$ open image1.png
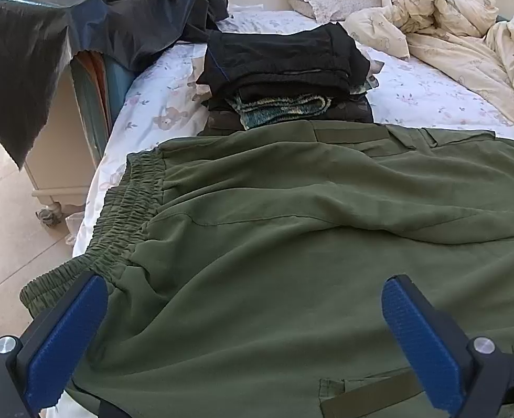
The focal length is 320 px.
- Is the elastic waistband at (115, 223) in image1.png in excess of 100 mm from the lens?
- Yep.
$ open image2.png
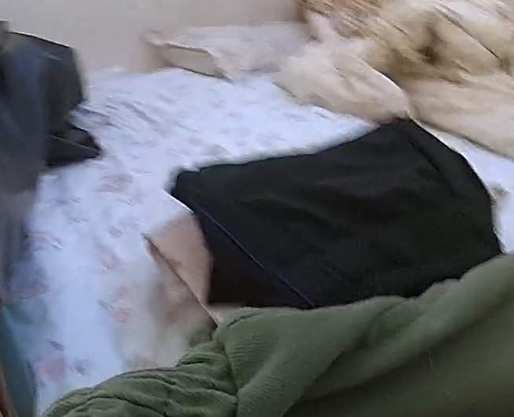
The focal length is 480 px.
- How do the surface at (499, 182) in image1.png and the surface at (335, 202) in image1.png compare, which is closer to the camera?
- The surface at (335, 202) in image1.png.
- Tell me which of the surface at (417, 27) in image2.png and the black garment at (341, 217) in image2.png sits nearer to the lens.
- The black garment at (341, 217) in image2.png.
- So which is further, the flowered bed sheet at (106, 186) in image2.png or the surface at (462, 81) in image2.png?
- The surface at (462, 81) in image2.png.
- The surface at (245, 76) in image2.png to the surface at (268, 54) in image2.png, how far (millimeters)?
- ~127 mm.
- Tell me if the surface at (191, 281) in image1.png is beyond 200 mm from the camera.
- Yep.
